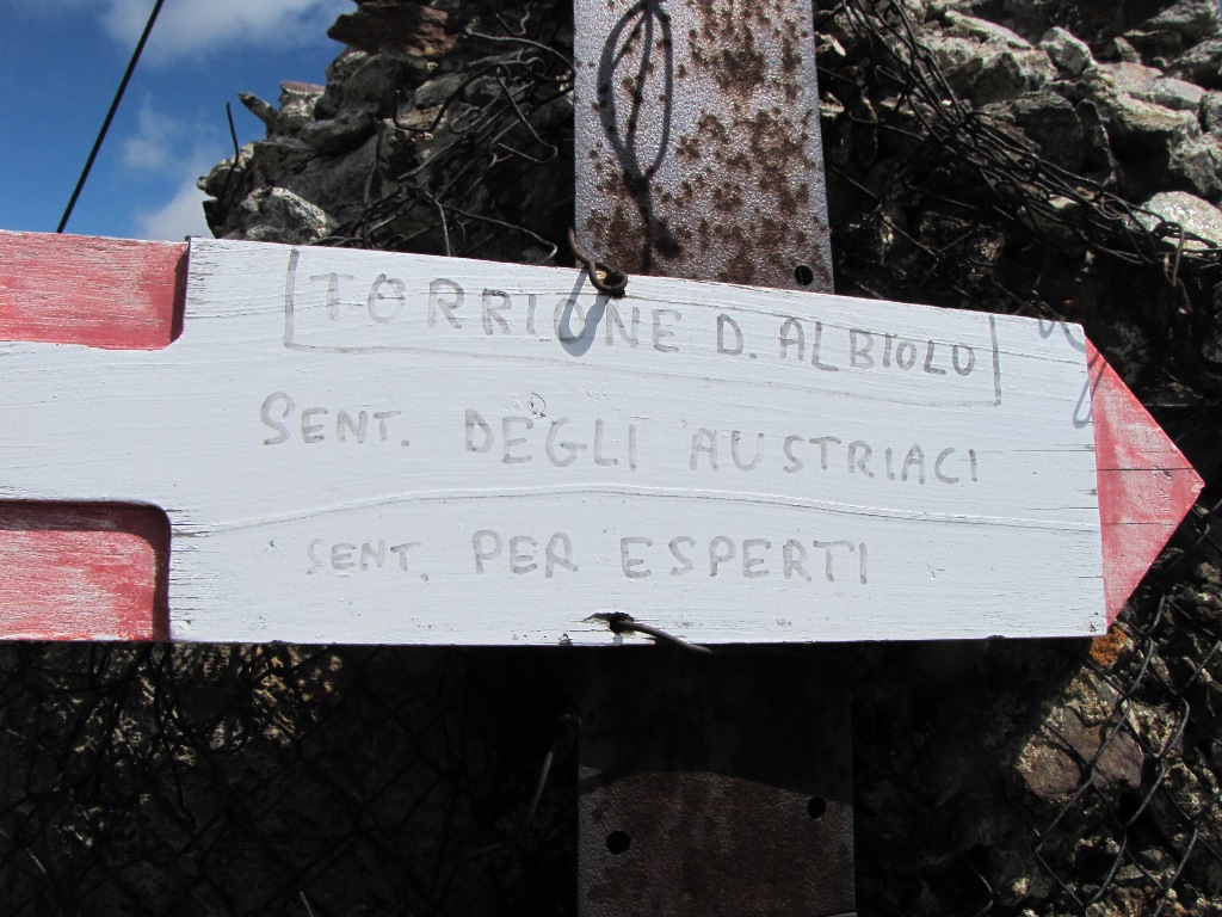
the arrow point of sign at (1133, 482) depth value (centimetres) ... 66.5
